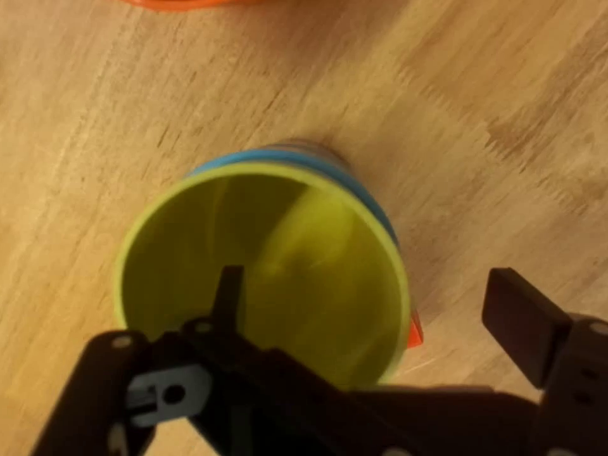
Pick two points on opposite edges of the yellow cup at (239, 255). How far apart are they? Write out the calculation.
Physical size ≈ 8.1 cm
Endpoints: (132, 228), (410, 299)
Apparent size = √((410 − 132)² + (299 − 228)²) = 287 px
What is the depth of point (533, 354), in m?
0.133
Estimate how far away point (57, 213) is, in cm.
23.8
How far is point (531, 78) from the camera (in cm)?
18.8
